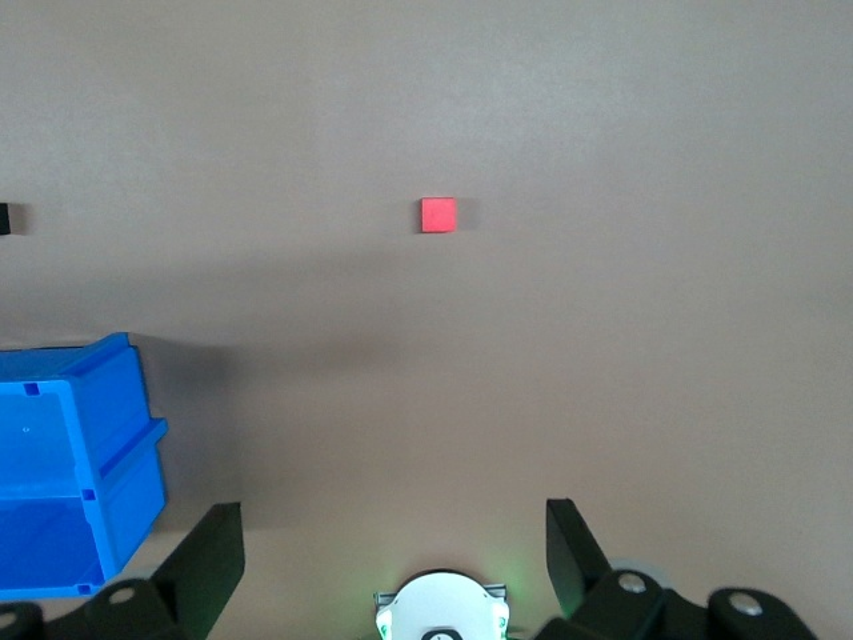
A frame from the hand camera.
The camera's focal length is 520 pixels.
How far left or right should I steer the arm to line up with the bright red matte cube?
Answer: Right by 2.2 cm.
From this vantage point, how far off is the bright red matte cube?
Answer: Roughly 55.1 cm.
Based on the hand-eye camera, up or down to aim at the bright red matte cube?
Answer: Up.
